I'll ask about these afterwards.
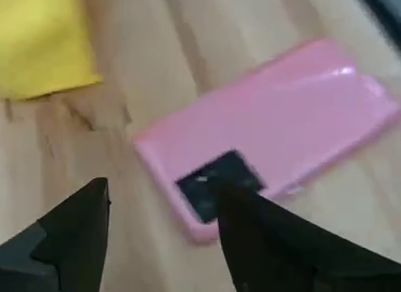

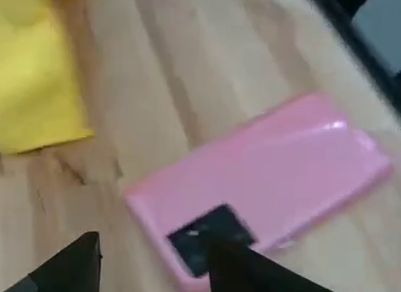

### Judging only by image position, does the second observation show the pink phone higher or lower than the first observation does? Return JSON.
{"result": "lower"}

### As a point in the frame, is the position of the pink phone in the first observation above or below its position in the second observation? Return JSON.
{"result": "above"}

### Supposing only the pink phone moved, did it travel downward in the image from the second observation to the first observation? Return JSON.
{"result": "no"}

